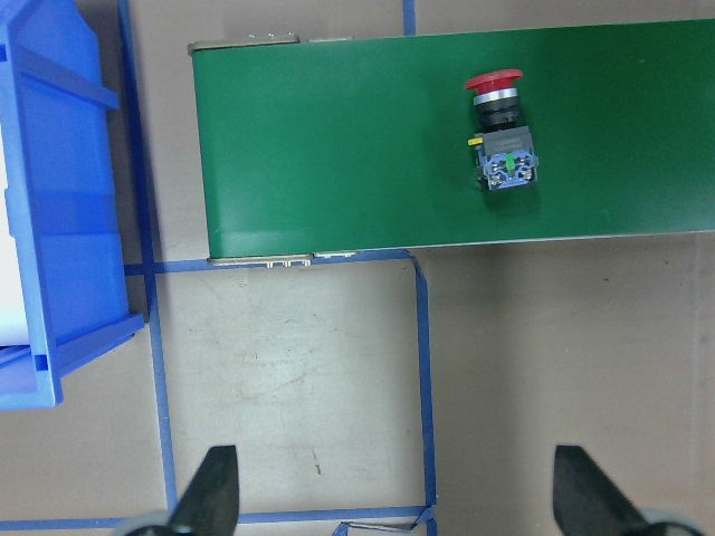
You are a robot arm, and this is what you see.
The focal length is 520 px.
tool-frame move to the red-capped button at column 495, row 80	right by 0.078 metres, then up by 0.164 metres, then forward by 0.216 metres
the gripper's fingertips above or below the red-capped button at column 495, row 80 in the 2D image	below
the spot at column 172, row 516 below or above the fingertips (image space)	below
